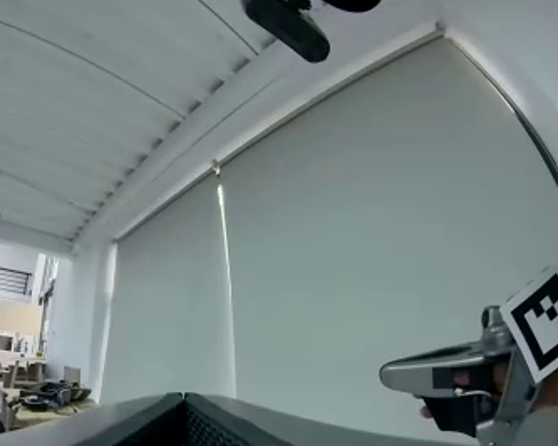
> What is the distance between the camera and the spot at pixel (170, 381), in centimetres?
Somewhere near 145.8 cm.
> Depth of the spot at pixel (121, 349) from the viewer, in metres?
Maybe 1.835 m.
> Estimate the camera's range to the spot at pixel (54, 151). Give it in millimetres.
That's 1602 mm.
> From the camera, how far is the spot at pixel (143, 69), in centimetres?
Roughly 140.0 cm from the viewpoint.
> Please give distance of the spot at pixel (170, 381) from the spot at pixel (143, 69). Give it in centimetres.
That's roughly 216.6 cm.
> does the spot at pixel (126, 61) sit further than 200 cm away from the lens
no
